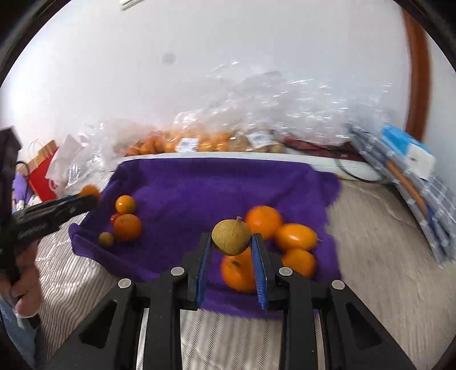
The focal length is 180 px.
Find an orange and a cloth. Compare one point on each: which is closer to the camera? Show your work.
Orange: pixel (263, 220), depth ~ 18.0 cm
Cloth: pixel (182, 197), depth ~ 26.7 cm
Comparison: 18.0 < 26.7
Closer: orange
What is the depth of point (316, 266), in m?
0.137
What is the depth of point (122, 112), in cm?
43.1
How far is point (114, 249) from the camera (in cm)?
19.5
